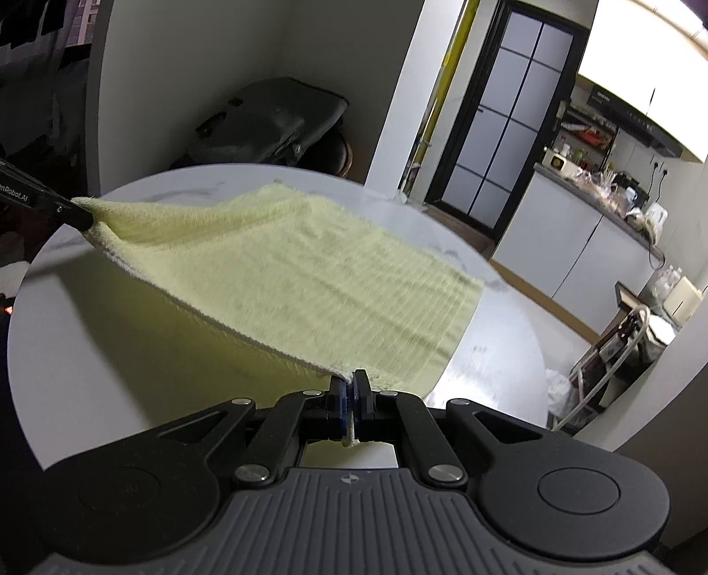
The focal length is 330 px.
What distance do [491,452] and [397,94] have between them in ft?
3.06

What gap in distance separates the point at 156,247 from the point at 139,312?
7.1 centimetres

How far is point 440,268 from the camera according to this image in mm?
397

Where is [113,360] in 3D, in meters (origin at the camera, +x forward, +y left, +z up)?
(0.180, 0.164, -0.041)

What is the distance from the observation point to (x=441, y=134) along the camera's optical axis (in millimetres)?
2233

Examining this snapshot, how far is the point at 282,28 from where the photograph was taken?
786 mm

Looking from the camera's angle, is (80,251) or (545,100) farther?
(545,100)

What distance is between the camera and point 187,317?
0.743 feet

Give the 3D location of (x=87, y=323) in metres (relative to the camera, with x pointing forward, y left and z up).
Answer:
(0.191, 0.202, -0.018)

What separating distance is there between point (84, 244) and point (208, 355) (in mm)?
204

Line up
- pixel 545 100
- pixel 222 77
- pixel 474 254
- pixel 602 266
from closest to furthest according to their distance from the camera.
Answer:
1. pixel 474 254
2. pixel 222 77
3. pixel 602 266
4. pixel 545 100

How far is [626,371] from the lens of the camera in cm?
86.7

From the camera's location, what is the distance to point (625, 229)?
134.6 centimetres

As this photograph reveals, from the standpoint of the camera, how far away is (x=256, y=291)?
0.27 metres

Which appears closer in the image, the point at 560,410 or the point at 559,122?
the point at 560,410

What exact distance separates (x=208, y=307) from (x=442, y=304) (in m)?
0.23

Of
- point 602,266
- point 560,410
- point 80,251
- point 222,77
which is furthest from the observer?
point 602,266

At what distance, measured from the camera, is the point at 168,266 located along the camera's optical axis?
25.5cm

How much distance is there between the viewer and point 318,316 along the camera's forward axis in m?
0.27

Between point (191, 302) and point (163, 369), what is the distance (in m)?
0.07

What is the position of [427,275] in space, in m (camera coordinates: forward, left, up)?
(0.372, -0.087, 0.028)

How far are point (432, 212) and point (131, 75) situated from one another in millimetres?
2327

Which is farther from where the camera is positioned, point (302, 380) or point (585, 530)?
point (302, 380)
